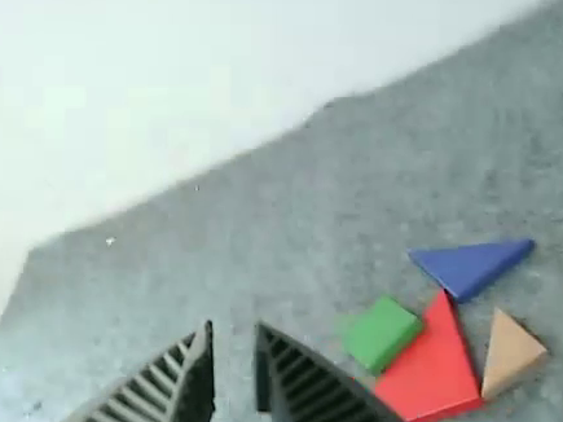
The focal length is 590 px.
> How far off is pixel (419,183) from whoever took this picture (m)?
Pixel (419,183) sits about 0.402 meters away.
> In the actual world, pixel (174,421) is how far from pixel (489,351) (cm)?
Looks like 22.1 centimeters.
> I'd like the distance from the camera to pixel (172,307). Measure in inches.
Its depth is about 18.2 inches.
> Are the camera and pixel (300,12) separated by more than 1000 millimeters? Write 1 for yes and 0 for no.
0
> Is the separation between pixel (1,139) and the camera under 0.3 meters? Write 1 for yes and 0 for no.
0
